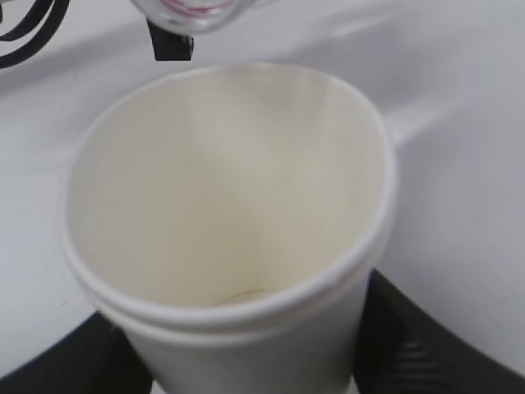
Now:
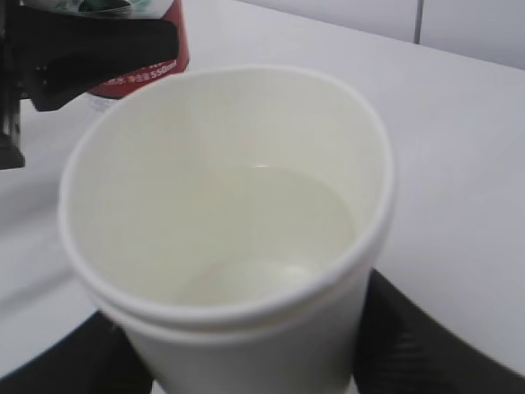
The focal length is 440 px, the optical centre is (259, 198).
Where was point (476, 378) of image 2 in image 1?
on the gripper
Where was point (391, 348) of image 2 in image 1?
on the gripper
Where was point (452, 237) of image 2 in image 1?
out of view
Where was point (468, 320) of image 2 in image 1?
out of view
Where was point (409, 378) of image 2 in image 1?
on the gripper
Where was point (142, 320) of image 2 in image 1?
on the gripper
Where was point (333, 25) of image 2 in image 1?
out of view
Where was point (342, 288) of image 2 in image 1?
on the gripper
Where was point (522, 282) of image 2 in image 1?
out of view
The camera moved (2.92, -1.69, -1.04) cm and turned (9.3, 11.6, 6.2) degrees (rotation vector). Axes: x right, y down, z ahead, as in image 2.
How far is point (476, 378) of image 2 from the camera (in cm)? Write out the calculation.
Same point in image 1: it moves with the camera, so can't triangulate
Depth ≈ 6.9 cm
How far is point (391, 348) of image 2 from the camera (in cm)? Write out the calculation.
Same point in image 1: it moves with the camera, so can't triangulate
Depth ≈ 8.7 cm
